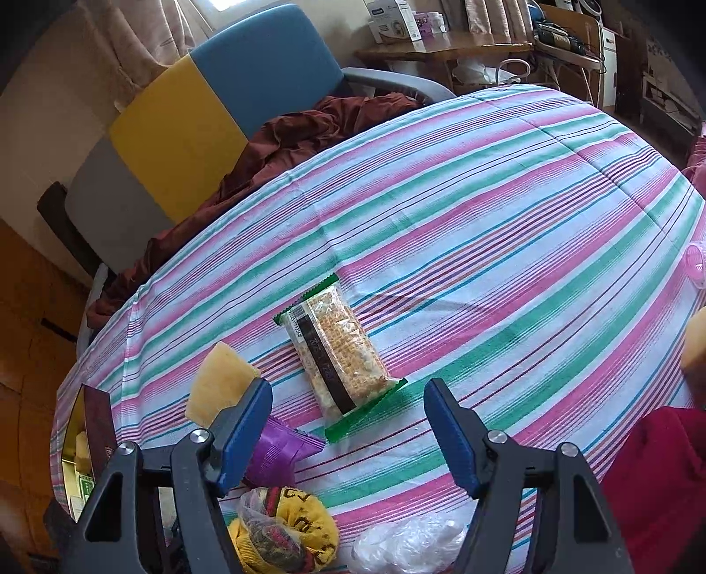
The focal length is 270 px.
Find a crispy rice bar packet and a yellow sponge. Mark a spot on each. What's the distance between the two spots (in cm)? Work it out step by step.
Crispy rice bar packet: at (337, 348), depth ≈ 17.9 cm
Yellow sponge: at (219, 382), depth ≈ 15.4 cm
Difference across the image ≈ 7.7 cm
Depth difference = 17.9 - 15.4 = 2.5 cm
Straight-line distance = √(difference across the image² + depth difference²) = √(7.7² + 2.5²) = 8.1 cm
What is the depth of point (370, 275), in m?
0.224
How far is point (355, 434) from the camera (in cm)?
16.7
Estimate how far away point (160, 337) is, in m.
0.295
